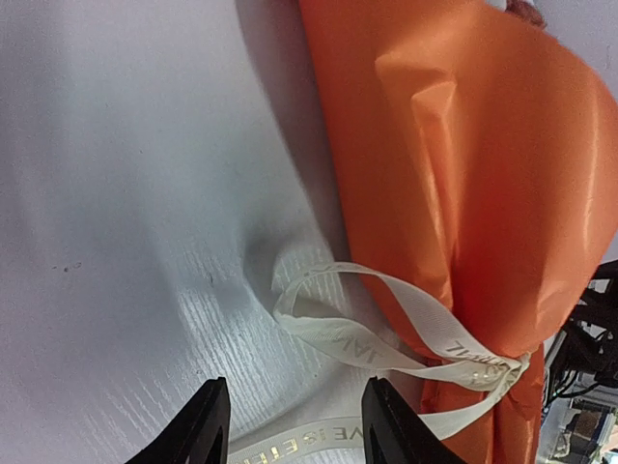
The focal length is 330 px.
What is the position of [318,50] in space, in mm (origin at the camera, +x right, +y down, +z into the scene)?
(7, -71, 121)

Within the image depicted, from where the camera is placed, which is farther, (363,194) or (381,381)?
(363,194)

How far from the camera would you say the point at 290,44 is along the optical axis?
0.475 feet

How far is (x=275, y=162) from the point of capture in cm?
14.3

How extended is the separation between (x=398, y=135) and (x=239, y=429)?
5.73 inches

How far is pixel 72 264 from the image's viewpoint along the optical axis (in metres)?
0.100

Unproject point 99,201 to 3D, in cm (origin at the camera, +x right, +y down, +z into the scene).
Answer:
(-7.4, -0.9, 10.5)

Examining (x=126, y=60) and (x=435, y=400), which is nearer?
(x=126, y=60)

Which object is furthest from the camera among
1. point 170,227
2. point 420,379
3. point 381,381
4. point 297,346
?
point 420,379

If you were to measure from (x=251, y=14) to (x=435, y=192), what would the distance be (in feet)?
0.380

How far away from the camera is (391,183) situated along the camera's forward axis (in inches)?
4.60

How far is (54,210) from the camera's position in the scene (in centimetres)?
9.6

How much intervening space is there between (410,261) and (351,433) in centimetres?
11.6

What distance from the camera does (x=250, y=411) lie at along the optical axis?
13.8cm

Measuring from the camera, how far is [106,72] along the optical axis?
0.103 meters

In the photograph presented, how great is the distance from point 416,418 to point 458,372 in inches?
3.32

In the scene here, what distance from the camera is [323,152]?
0.512 feet
